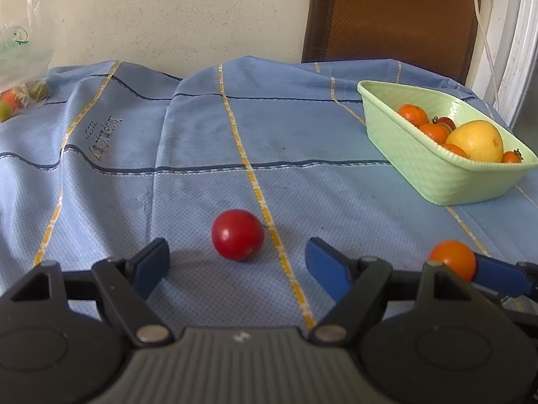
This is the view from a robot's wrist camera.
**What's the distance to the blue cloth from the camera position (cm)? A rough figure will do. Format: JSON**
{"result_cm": 23}

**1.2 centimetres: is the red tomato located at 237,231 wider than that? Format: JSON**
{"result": true}

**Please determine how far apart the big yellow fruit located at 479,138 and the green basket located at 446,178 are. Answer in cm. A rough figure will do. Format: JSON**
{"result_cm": 7}

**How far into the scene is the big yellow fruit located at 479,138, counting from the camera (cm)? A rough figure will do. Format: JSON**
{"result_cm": 20}

